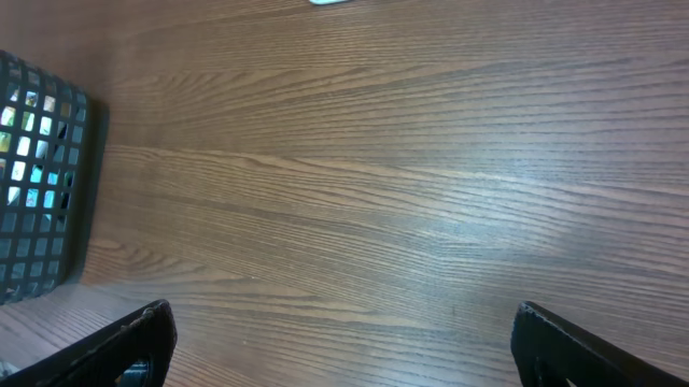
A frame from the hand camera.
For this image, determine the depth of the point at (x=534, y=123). around 0.346 m
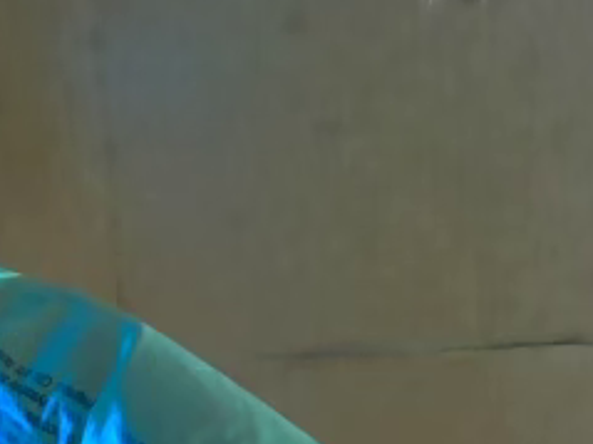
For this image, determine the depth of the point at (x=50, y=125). around 0.220 m
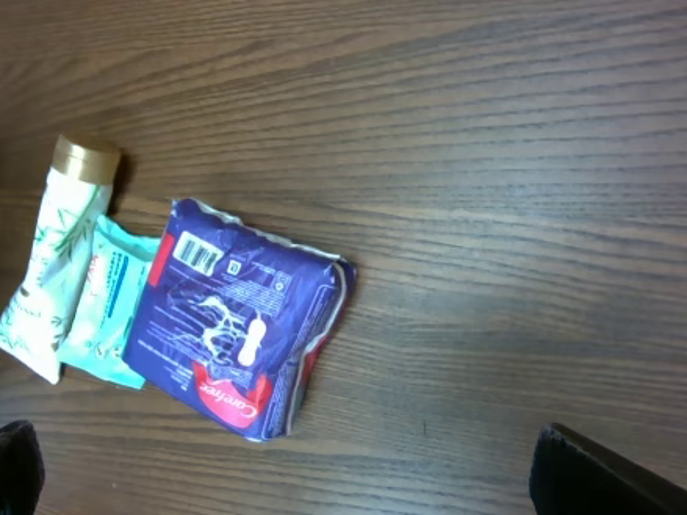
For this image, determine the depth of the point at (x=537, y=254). around 0.322 m
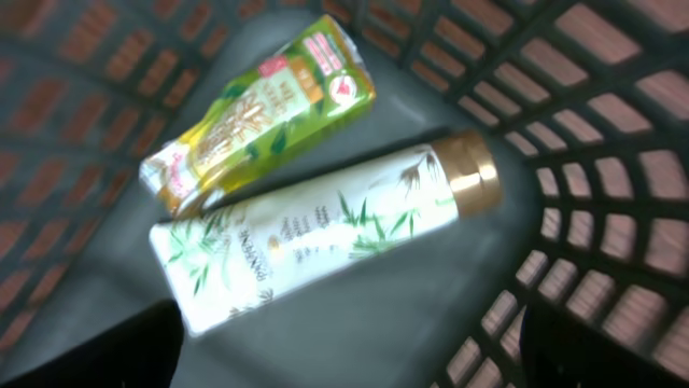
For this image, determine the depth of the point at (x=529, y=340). around 0.081 m
